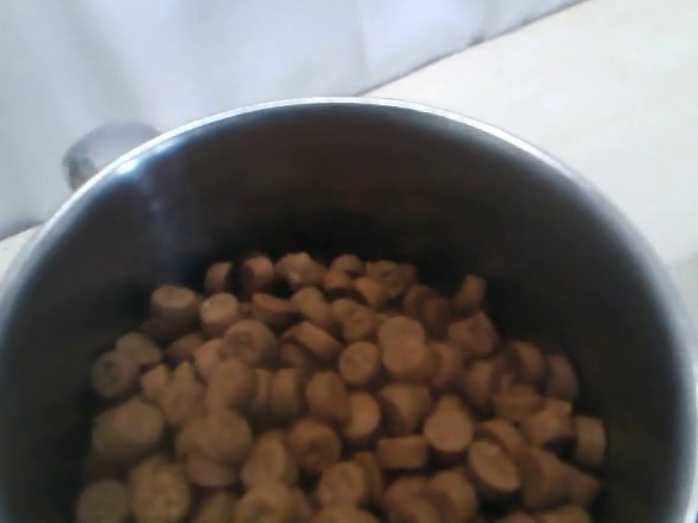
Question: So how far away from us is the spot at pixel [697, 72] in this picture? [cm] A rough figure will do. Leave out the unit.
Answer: 41

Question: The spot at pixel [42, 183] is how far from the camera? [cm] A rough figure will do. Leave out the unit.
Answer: 42

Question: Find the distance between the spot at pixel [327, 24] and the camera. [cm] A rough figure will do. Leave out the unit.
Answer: 42

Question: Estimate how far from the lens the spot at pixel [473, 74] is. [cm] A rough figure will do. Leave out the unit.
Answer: 46

